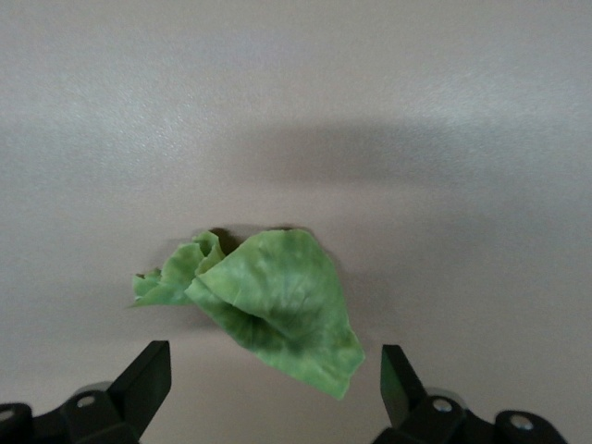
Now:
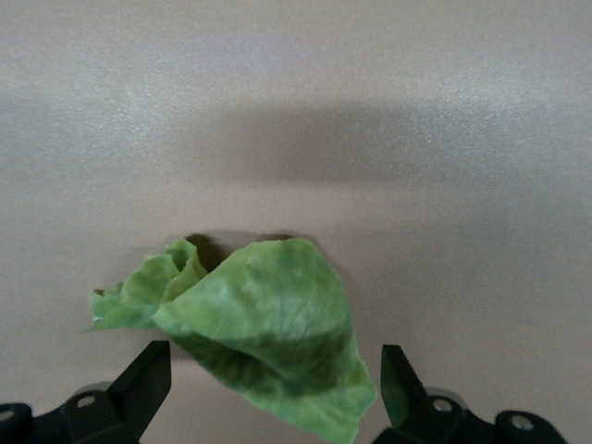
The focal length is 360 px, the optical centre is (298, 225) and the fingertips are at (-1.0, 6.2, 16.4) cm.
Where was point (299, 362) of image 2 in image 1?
[300, 324]
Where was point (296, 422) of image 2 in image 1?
[298, 375]
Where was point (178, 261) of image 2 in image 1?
[204, 249]
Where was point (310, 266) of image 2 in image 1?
[307, 251]
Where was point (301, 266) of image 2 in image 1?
[300, 250]
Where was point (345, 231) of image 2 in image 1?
[335, 224]
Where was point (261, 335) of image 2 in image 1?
[270, 301]
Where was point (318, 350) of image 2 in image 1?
[315, 316]
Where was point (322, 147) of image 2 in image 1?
[315, 157]
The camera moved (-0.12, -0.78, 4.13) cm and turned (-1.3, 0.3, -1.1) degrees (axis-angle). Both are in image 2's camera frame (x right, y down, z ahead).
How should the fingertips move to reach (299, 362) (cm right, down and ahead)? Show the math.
Match in image 1: (300, 324)
Lens distortion: small
Without the rotation = (300, 324) rotated by (1.3, -0.3, 1.1) degrees = (296, 315)
Shift in y = 315 - 362 = -47 px
Pixels from centre = 315 - 225 = 90 px
Depth = (focal length * move down - pixels from centre * move ahead) / shift = (360 * (-0.78) - 90 * 4.13) / (-47) = (-280.8 - 371.7) / (-47) = -652.5 / (-47) = 13.9 cm
Right of the camera = (x - centre x) * depth / focal length = (299 - 298) * 13.9 / 360 = 0.0 cm
Down from the camera = (y - centre y) * depth / focal length = (362 - 225) * 13.9 / 360 = 5.3 cm
From the fingertips = (right, down, depth) - fingertips = (0.0, 5.3, 13.9) - (-1.0, 6.2, 16.4) = (1.0, -0.9, -2.5) cm
Is that point where the fingertips would close? maybe
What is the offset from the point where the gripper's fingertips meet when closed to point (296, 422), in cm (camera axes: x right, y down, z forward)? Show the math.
Match in image 1: (298, 375)
Lens distortion: small
Without the rotation = (298, 375) rotated by (1.3, -0.3, 1.1) degrees = (293, 365)
Shift in y = 365 - 422 = -57 px
Pixels from centre = 365 - 225 = 140 px
Depth = (focal length * move down - pixels from centre * move ahead) / shift = (360 * (-0.78) - 140 * 4.13) / (-57) = (-280.8 - 578.2) / (-57) = -859 / (-57) = 15.1 cm
Right of the camera = (x - centre x) * depth / focal length = (296 - 298) * 15.1 / 360 = -0.1 cm
Down from the camera = (y - centre y) * depth / focal length = (422 - 225) * 15.1 / 360 = 8.3 cm
From the fingertips = (right, down, depth) - fingertips = (-0.1, 8.3, 15.1) - (-1.0, 6.2, 16.4) = (0.9, 2.1, -1.3) cm
Is that point where the fingertips would close? no
